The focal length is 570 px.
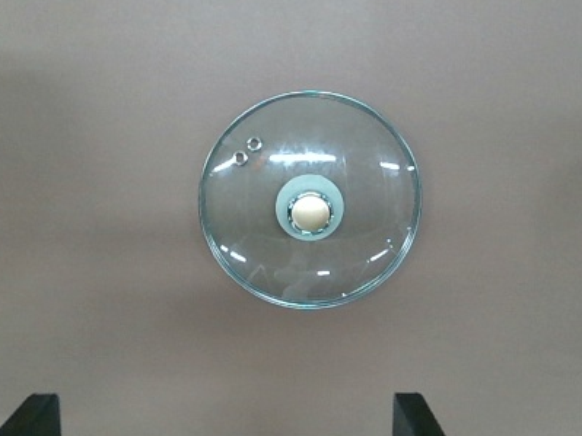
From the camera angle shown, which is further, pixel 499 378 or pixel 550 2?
pixel 499 378

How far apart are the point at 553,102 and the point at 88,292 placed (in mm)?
543

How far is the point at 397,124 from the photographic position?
59.7 cm

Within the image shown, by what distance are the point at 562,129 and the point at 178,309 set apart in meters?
0.458

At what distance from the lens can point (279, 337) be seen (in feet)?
2.130

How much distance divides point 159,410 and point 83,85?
382 mm

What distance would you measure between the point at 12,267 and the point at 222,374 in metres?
0.267

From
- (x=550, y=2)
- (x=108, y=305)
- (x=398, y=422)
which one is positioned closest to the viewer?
(x=398, y=422)

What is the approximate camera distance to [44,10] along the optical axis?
561 mm

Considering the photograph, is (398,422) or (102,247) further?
(102,247)

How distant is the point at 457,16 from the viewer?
57.2cm

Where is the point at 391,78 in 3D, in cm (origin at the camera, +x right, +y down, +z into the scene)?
(10.4, -14.5, 58.5)

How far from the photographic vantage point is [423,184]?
0.612m

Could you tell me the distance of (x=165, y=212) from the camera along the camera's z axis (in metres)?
0.613

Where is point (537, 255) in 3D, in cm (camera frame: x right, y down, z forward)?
(26.9, 4.1, 63.2)

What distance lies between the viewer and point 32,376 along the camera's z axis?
65.5 centimetres

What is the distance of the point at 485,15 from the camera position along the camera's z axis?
1.878ft

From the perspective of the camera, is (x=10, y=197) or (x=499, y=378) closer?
(x=10, y=197)

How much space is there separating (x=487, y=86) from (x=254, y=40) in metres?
0.246

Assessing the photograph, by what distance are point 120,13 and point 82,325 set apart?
348 mm

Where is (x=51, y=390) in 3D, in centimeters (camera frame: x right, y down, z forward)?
(-28.2, 20.3, 65.9)

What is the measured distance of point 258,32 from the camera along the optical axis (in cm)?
57.1

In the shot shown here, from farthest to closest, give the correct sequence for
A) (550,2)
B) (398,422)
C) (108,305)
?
(108,305), (550,2), (398,422)
